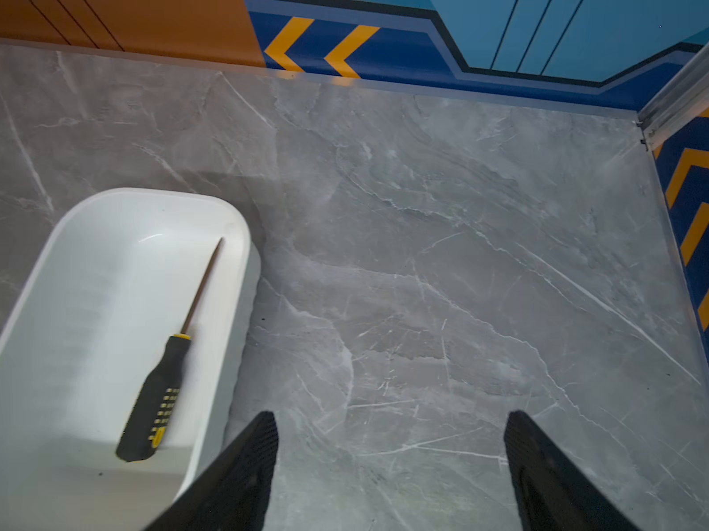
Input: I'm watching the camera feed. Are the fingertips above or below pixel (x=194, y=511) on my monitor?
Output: The fingertips appear above pixel (x=194, y=511) in the photo.
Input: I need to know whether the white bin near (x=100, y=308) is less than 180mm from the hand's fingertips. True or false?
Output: False.
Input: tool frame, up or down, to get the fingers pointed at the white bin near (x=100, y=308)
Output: In the gripper's frame, the vertical direction toward the white bin near (x=100, y=308) is down.
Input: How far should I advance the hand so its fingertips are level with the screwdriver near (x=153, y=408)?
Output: Moving straight along its axis, the tool tip reaches the level of the screwdriver near (x=153, y=408) after 110mm.
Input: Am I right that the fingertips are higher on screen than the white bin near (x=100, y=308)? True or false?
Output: False.
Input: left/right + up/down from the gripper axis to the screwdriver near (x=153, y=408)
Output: The in-plane displacement from the gripper axis to the screwdriver near (x=153, y=408) amounts to 201mm to the left and 130mm down.
